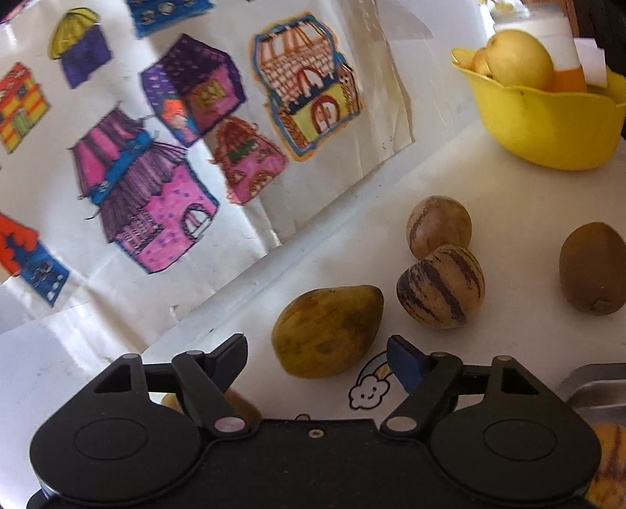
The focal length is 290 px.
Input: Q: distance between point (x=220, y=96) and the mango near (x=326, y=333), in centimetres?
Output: Approximately 15.5 cm
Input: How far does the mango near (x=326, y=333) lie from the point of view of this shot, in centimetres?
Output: Approximately 14.5 cm
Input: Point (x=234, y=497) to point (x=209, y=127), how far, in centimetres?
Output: Approximately 18.4 cm
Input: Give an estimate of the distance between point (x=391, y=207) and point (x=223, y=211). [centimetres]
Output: Approximately 14.6 cm
